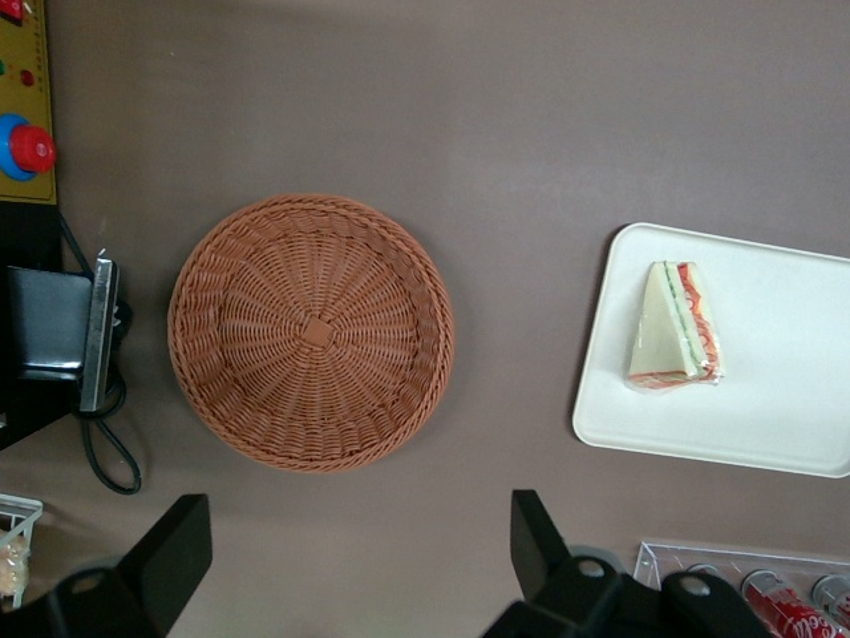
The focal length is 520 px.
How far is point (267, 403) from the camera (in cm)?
58.4
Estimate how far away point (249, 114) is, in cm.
53.8
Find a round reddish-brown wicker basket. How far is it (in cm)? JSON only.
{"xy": [311, 334], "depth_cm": 57.3}
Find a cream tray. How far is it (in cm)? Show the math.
Position in the image: (782, 399)
Edge pixels: (708, 460), (737, 240)
Span in the image = √((737 − 708)² + (460 − 240)²) = 222 px
Physical span ≈ 26.8 cm
Distance = focal length × physical span ÷ span in the image = 520 × 26.8 ÷ 222 = 62.8 cm
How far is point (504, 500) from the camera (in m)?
0.637
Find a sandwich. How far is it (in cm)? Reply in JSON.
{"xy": [675, 327], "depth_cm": 53.2}
